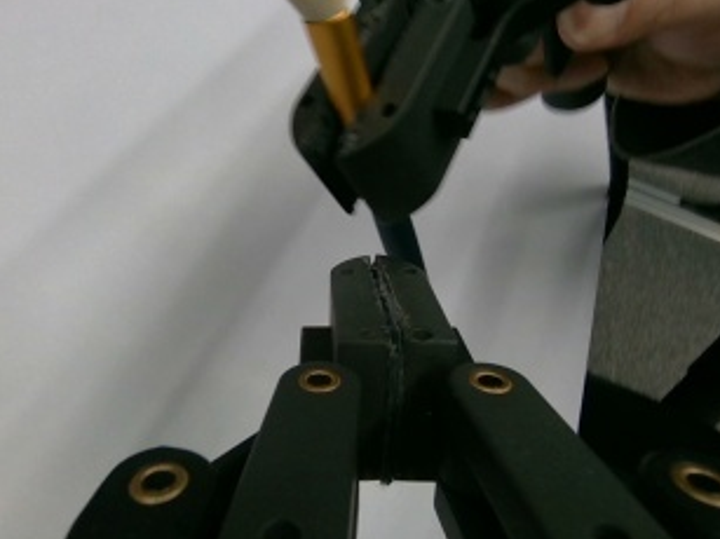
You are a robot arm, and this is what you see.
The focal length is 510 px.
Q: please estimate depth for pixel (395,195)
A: 10.3 cm.
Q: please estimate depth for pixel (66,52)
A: 33.3 cm.
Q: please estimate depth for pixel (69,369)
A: 21.6 cm.
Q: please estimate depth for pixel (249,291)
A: 25.4 cm.
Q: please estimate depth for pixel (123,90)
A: 32.1 cm.
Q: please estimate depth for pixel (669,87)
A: 18.8 cm.
